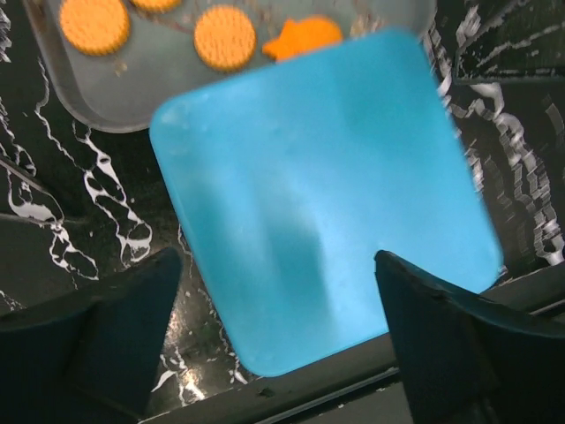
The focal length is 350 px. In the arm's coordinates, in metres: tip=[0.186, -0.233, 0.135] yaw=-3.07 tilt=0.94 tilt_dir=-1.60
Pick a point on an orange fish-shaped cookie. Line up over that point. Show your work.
Orange fish-shaped cookie: at (301, 37)
Where the gripper would land: (266, 253)
Gap right in the image: about 0.029 m
Gap up in the image: about 0.163 m
Image right, in the arm's axes = (cos(yaw), sin(yaw)) = (cos(-3.07), sin(-3.07)) = (-0.997, -0.072)
Image up, in the arm's axes = (-sin(yaw), cos(yaw)) = (0.072, -0.997)
Move = gap right * image right + gap up * image up = 0.029 * (-0.997, -0.072) + 0.163 * (0.072, -0.997) = (-0.017, -0.165) m
Goal = tip + move = (0.186, -0.233) + (-0.017, -0.165) = (0.169, -0.398) m
Length of the move = sqrt((-0.017)^2 + (-0.165)^2) = 0.166 m
Lined up before moving (within 0.02 m)? 0.166 >= 0.02, so no
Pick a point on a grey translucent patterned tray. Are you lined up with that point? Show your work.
Grey translucent patterned tray: at (112, 93)
Where the gripper would land: (266, 253)
Gap right in the image: about -0.114 m
Gap up in the image: about 0.118 m
Image right, in the arm's axes = (cos(yaw), sin(yaw)) = (cos(-3.07), sin(-3.07)) = (-0.997, -0.072)
Image up, in the arm's axes = (-sin(yaw), cos(yaw)) = (0.072, -0.997)
Move = gap right * image right + gap up * image up = -0.114 * (-0.997, -0.072) + 0.118 * (0.072, -0.997) = (0.122, -0.109) m
Goal = tip + move = (0.186, -0.233) + (0.122, -0.109) = (0.308, -0.342) m
Length of the move = sqrt(0.122^2 + (-0.109)^2) = 0.164 m
Lined up (within 0.02 m)? 0.164 >= 0.02, so no
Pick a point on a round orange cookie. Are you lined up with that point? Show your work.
Round orange cookie: at (224, 31)
Where the gripper would land: (266, 253)
Gap right in the image: about -0.029 m
Gap up in the image: about 0.166 m
Image right, in the arm's axes = (cos(yaw), sin(yaw)) = (cos(-3.07), sin(-3.07)) = (-0.997, -0.072)
Image up, in the arm's axes = (-sin(yaw), cos(yaw)) = (0.072, -0.997)
Move = gap right * image right + gap up * image up = -0.029 * (-0.997, -0.072) + 0.166 * (0.072, -0.997) = (0.041, -0.163) m
Goal = tip + move = (0.186, -0.233) + (0.041, -0.163) = (0.227, -0.396) m
Length of the move = sqrt(0.041^2 + (-0.163)^2) = 0.168 m
Lined up (within 0.02 m)? 0.168 >= 0.02, so no
